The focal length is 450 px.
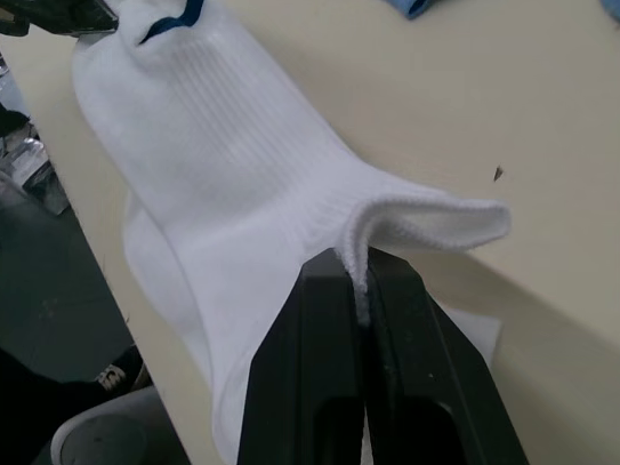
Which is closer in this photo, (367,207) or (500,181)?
(367,207)

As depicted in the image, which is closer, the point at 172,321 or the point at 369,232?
the point at 369,232

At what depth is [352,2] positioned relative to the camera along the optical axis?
27.8 centimetres

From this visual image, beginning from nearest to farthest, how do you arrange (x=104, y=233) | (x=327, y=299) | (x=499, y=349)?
(x=327, y=299), (x=499, y=349), (x=104, y=233)

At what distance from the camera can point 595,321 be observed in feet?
0.457

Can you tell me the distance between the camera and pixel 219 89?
15.1 centimetres

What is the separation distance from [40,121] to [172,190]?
0.841 feet

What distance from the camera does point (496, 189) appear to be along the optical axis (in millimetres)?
175

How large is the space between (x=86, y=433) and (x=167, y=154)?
11.26 inches

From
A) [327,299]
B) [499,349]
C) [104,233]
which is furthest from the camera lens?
[104,233]

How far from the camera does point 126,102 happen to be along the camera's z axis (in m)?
0.158

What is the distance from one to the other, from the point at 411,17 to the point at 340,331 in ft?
0.767

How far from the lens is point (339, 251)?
3.24 inches

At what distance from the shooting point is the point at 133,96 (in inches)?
6.18

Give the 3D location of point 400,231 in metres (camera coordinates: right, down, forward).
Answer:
(0.018, 0.000, 0.091)

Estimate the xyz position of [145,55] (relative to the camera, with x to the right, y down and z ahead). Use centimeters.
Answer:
(-5.8, -6.2, 15.5)

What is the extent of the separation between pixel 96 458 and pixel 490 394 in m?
0.348

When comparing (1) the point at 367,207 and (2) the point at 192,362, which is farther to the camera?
(2) the point at 192,362

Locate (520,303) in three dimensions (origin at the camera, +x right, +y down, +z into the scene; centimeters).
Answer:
(7.0, 2.4, 14.9)

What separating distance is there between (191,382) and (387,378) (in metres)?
0.138

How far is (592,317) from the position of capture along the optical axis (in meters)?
0.140

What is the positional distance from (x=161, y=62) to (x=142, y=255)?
3.60 inches

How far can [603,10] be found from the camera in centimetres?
20.5
